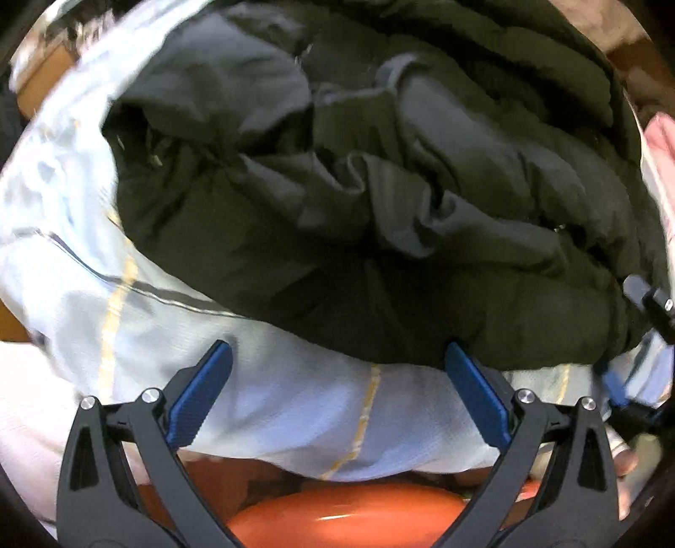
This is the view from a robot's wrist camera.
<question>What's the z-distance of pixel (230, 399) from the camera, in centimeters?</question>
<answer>10.8</answer>
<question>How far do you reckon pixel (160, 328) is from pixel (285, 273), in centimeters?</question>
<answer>7.6</answer>
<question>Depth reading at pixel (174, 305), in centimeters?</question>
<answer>11.2</answer>
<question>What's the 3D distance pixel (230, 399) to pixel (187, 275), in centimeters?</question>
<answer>6.4</answer>
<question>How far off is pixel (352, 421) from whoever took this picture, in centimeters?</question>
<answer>11.0</answer>
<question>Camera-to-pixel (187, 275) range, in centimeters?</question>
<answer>10.5</answer>
